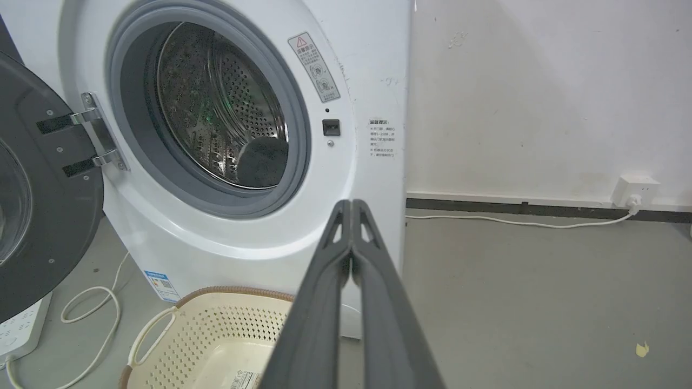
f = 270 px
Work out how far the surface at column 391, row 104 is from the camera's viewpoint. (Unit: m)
0.295 metres.
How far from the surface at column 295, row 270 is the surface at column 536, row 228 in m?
0.787 metres.
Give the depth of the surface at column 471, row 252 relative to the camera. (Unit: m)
0.776 metres.
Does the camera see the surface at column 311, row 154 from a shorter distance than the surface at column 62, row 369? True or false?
True.
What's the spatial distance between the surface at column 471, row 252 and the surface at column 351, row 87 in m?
0.673 metres.
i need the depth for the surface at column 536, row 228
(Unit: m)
0.834 metres.
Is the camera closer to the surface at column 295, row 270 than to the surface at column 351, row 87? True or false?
False.
